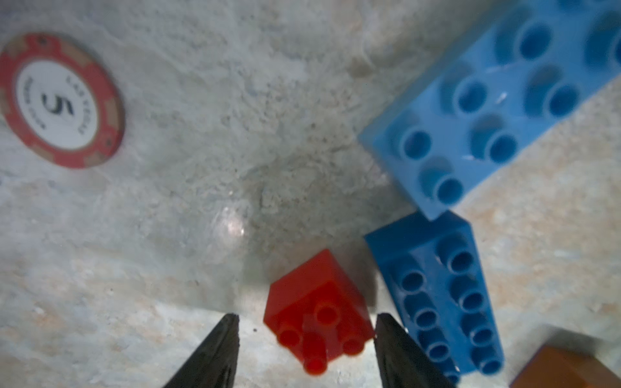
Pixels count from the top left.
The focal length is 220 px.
**To push the small red brick at (x=313, y=302) away from the red-and-white poker chip at (x=62, y=101), should I put my hand on the left or right side of the small red brick at (x=313, y=302), as seen from the camera?**
Left

**For a loop over y counting up from 0 in top-left-origin pixel coordinates, which is reached first, the red-and-white poker chip at (x=62, y=101) or the dark blue oblong brick at (x=442, y=302)?**
The red-and-white poker chip

**Would nudging the small red brick at (x=313, y=302) rightward in the camera's view give it more room from the light blue oblong brick at (x=487, y=111)?**
No

**A curtain drawn across the picture starting from the right side would cover which first, the dark blue oblong brick at (x=442, y=302) or the red-and-white poker chip at (x=62, y=101)?**
The dark blue oblong brick

**Cropping away the upper part of the picture bit by bit, which of the red-and-white poker chip at (x=62, y=101) or the dark blue oblong brick at (x=442, y=302) is the last to remain?**
The dark blue oblong brick

**If you crop this photo a little at a time from the bottom edge, which of the light blue oblong brick at (x=487, y=111) or the small red brick at (x=313, y=302) gets cut off first?**
The small red brick

